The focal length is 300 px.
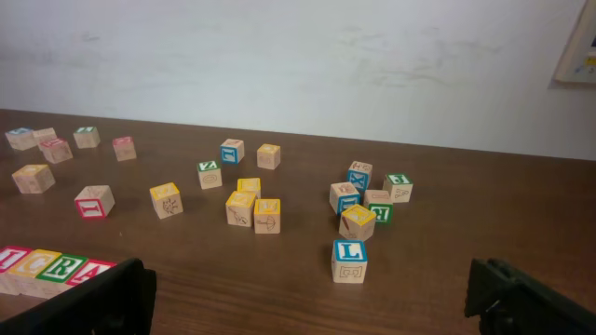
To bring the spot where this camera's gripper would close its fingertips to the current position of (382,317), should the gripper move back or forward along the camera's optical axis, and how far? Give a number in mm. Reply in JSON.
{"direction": "forward", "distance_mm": 178}

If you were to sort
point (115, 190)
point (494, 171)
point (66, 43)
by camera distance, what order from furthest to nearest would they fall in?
point (66, 43) > point (494, 171) > point (115, 190)

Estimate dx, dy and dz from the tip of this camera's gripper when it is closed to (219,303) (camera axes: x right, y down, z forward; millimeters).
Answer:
(-71, 94, 187)

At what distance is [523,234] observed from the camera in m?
0.377

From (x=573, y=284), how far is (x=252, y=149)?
477 millimetres

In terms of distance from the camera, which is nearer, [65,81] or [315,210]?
[315,210]

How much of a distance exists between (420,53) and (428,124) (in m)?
0.136

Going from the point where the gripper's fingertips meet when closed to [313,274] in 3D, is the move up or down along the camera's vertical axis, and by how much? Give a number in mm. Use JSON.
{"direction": "down", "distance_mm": 78}

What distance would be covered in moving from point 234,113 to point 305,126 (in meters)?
0.156

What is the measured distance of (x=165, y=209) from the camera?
387mm

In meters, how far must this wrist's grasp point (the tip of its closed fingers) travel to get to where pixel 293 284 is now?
0.224

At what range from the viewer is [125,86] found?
2.159ft

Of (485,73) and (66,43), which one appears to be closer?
(485,73)

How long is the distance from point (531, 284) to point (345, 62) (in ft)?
1.760

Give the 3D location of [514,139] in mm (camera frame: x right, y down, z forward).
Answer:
(417, -52, 569)

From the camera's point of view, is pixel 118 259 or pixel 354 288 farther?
pixel 118 259

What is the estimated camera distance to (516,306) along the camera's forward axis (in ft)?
0.223

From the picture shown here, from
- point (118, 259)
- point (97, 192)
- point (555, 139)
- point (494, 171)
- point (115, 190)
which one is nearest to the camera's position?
point (118, 259)

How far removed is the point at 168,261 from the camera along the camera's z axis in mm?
325

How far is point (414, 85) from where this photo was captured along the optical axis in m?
0.554

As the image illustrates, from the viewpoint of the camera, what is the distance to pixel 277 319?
0.269 metres

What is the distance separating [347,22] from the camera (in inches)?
20.65

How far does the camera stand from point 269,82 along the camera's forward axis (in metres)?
0.600

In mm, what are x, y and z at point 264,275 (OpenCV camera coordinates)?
(-32, 113, 311)

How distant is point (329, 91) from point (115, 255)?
0.442m

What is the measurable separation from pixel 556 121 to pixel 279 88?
511 mm

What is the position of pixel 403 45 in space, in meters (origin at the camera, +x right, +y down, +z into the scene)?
(0.189, -0.212, 0.525)
